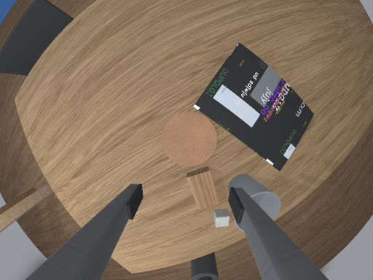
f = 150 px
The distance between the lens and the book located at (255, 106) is 10.2 inches.
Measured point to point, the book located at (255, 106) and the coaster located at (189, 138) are 5.5 inches apart.
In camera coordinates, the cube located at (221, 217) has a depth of 11.3 inches.
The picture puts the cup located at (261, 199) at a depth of 10.3 inches.
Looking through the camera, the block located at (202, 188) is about 11.0 inches away.
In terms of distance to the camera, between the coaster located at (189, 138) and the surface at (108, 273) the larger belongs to the surface at (108, 273).
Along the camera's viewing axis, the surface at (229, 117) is 10.4 inches out.
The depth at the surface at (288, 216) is 52.0 inches.
